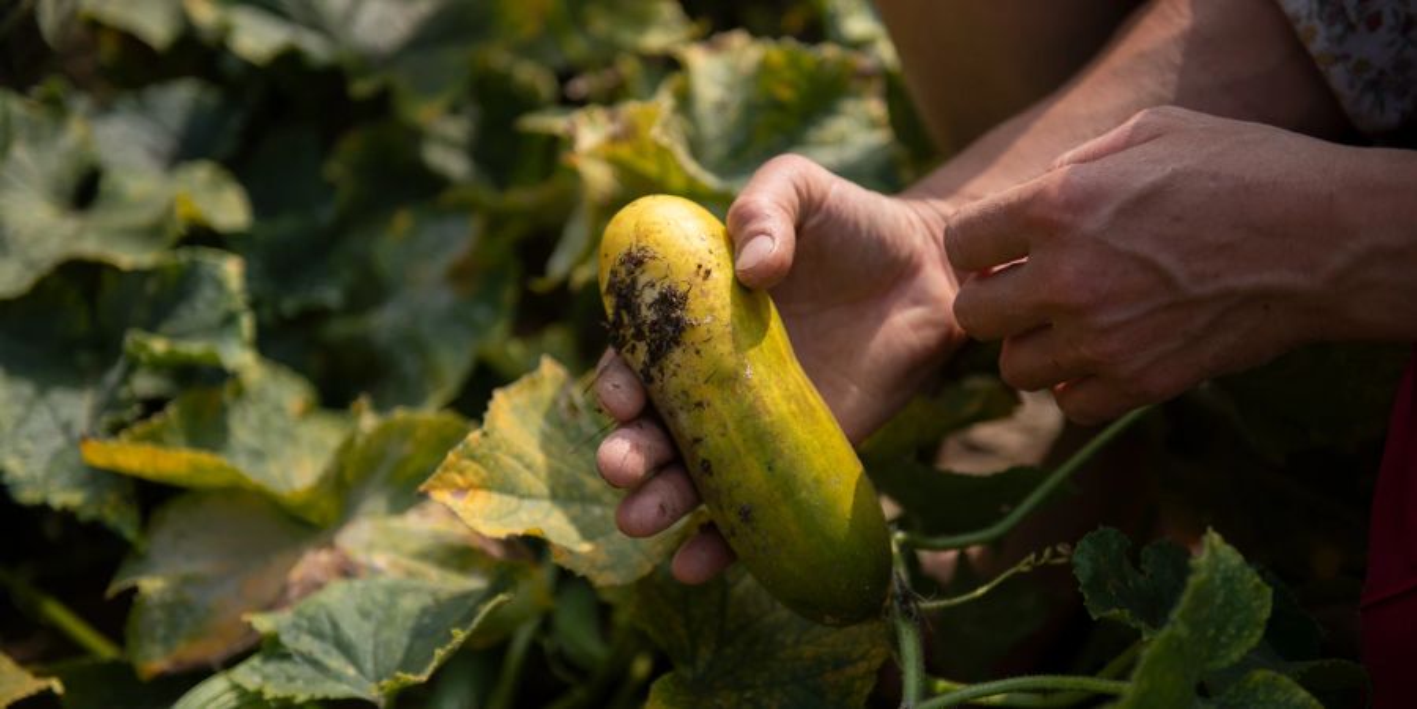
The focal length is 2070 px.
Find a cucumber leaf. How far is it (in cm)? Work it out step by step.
Position in the image: (547, 479)
Endpoints: (484, 419), (644, 574)
Size in pixels = √((644 - 484)² + (574 - 419)²) = 223 px
Actual size ≈ 9.0 cm
Distance = focal length · actual size / size in pixels = 2070 · 9.0 / 223 = 83.5 cm
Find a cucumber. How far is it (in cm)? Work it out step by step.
Position in the image: (745, 413)
Endpoints: (628, 205), (862, 618)
Size in pixels = √((862 - 628)² + (618 - 205)²) = 475 px
Actual size ≈ 17.6 cm
Distance = focal length · actual size / size in pixels = 2070 · 17.6 / 475 = 76.7 cm
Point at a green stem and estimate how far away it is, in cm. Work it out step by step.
Position in the image: (1032, 498)
Endpoints: (912, 545), (1148, 410)
Size in pixels = √((1148 - 912)² + (545 - 410)²) = 272 px
Actual size ≈ 11.0 cm
Distance = focal length · actual size / size in pixels = 2070 · 11.0 / 272 = 83.7 cm
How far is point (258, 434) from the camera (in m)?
0.965
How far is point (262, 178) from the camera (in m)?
1.111
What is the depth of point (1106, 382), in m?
0.802
